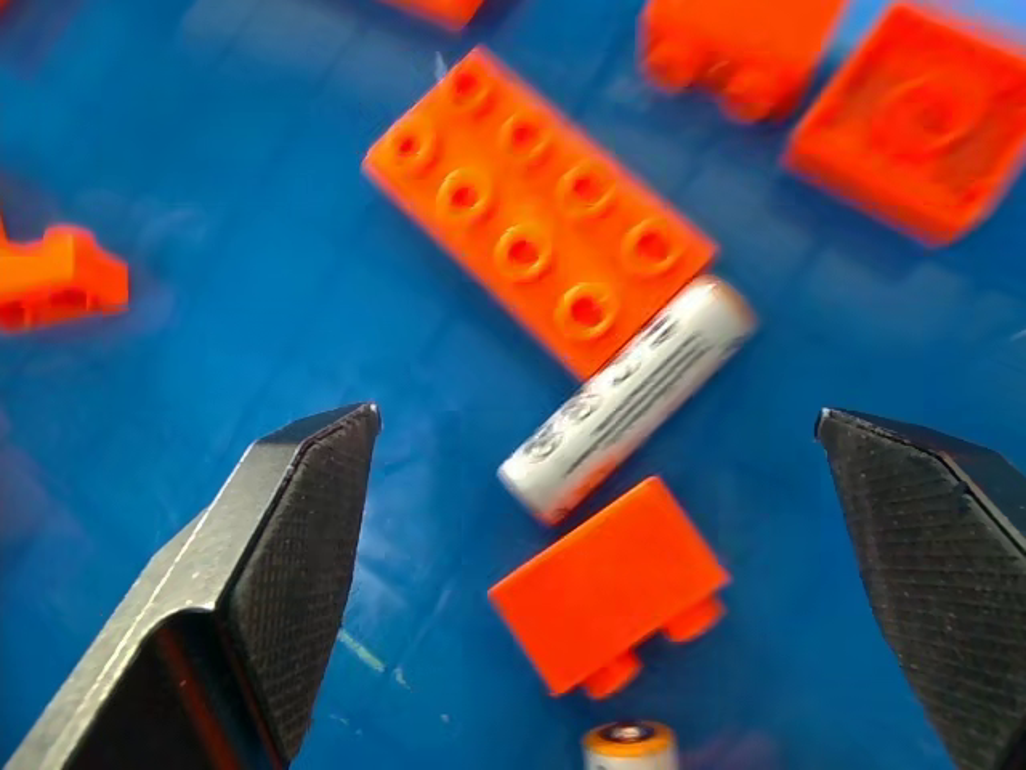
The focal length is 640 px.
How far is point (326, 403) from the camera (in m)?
0.136
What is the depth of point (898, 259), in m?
0.122
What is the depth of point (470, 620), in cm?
12.4
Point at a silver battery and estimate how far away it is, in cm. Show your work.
Pixel: (627, 398)
Edge pixels: (521, 502), (736, 294)
Span in pixels = sqrt((736 - 521)^2 + (502 - 294)^2) = 299 px
Physical span: about 5.3 cm
Distance from the camera = focal length * physical span / span in pixels = 640 * 5.3 / 299 = 11.3 cm
